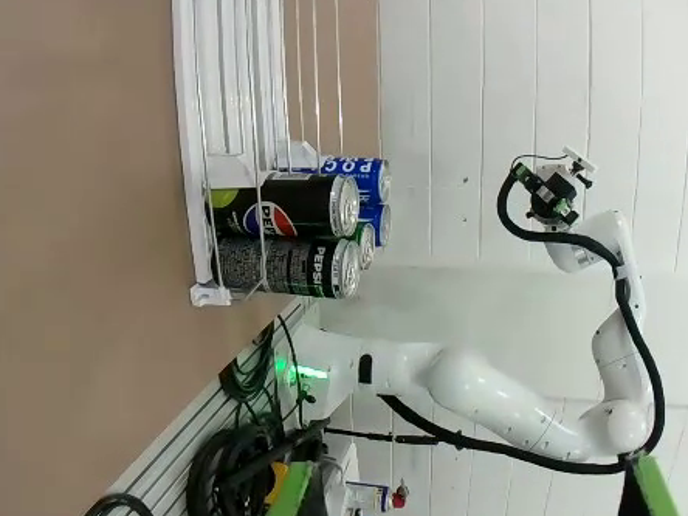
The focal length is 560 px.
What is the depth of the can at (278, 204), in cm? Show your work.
Real size ~ 13.5 cm
Edges: (211, 204), (358, 204)
Size in pixels = 358 - 211 = 147 px
Distance = focal length * real size / size in pixels = 560 * 13.5 / 147 = 51.4 cm
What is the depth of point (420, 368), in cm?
104.2
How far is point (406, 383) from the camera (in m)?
1.059
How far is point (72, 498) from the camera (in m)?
0.354
